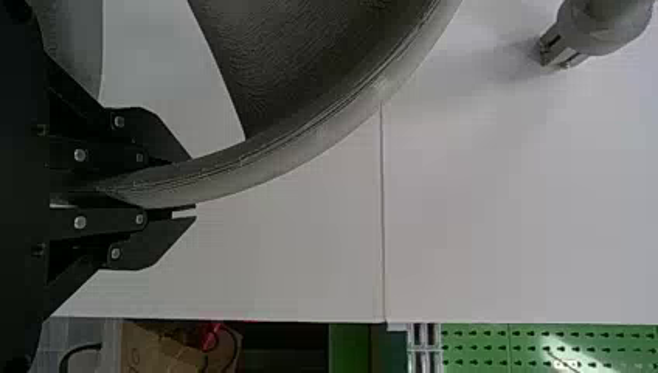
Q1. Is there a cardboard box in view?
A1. yes

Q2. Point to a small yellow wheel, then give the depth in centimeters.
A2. I can't answer that: there isn't a small yellow wheel in the photo.

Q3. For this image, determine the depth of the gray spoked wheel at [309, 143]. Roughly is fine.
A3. 11 cm

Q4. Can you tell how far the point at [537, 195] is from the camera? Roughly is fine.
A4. 36 cm

